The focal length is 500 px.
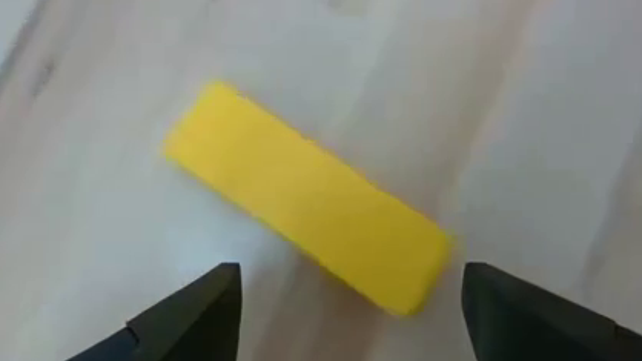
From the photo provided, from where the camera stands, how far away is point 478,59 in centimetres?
15.0

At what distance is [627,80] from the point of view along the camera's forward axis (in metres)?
0.15

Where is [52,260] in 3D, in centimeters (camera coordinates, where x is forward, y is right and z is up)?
(13.3, -7.4, -2.2)

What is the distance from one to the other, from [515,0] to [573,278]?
0.08 metres

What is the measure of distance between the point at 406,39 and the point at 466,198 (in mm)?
50

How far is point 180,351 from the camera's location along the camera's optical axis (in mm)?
67

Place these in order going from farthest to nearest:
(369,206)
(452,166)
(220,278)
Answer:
(452,166) > (369,206) > (220,278)

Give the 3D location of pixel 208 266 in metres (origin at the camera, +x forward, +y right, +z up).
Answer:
(0.135, -0.031, -0.024)

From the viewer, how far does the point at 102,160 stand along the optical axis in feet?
0.45

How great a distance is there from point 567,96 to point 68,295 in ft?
0.50

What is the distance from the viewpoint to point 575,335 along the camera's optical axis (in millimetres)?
72

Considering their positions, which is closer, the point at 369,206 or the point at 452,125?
the point at 369,206

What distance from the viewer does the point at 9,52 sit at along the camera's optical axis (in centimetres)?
14.2

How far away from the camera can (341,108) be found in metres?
0.14

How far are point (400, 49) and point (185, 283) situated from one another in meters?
0.09

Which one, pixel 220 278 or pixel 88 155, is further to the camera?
pixel 88 155

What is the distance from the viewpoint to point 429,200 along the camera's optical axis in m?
0.14

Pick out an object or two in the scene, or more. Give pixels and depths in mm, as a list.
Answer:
- yellow block [309,217]: 123 mm
